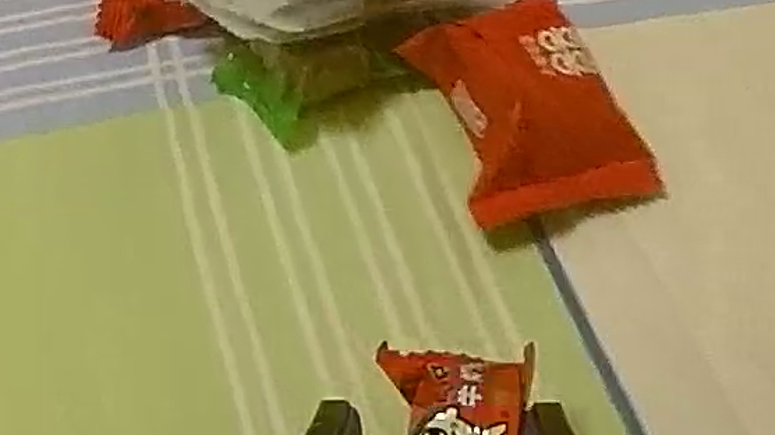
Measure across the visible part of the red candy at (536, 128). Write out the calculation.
Actual span: about 5.3 cm
Opposite edges: (485, 12), (571, 206)
Span in the image = sqrt((571 - 485)^2 + (206 - 12)^2) = 212 px
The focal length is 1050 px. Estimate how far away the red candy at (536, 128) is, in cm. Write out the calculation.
Depth = focal length * actual span / span in the image = 1050 * 5.3 / 212 = 26.2 cm
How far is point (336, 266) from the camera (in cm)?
23.2
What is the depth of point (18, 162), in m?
0.24
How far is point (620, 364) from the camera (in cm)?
22.3
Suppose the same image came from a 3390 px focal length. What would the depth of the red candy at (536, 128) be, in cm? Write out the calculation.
Depth = focal length * actual span / span in the image = 3390 * 5.3 / 212 = 84.8 cm
